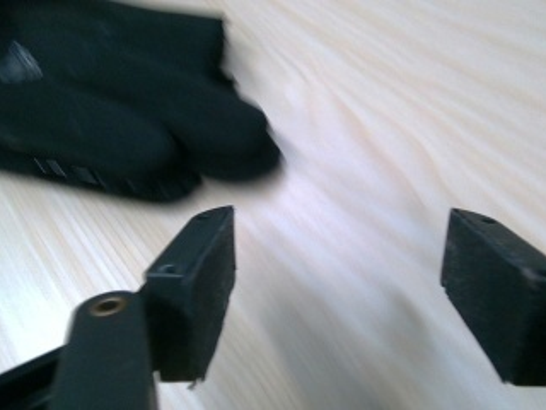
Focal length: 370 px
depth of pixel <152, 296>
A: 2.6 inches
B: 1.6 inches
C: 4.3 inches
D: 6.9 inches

A: 2.6 inches

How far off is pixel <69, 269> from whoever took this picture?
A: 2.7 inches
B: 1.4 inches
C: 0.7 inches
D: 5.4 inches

D: 5.4 inches

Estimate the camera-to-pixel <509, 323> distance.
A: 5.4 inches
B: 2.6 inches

B: 2.6 inches

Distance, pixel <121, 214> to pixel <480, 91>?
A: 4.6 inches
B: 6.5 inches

B: 6.5 inches

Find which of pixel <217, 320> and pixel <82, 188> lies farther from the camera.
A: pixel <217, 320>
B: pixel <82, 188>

B: pixel <82, 188>

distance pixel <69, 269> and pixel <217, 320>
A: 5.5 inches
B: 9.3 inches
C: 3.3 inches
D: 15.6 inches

C: 3.3 inches

